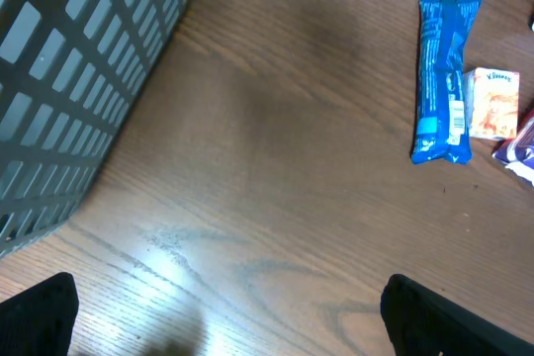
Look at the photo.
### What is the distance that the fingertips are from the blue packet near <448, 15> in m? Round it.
Approximately 0.42 m.

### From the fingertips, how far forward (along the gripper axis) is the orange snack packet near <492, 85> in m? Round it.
Roughly 0.29 m ahead of the tips.

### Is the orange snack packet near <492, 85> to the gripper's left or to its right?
Confirmed: right.

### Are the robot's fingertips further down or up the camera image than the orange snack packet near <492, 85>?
The robot's fingertips are further down in the camera image.

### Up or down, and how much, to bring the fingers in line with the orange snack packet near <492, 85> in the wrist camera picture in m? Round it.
The orange snack packet near <492, 85> is 0.01 m up.

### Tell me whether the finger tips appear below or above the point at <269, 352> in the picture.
The finger tips appear above the point at <269, 352> in the picture.

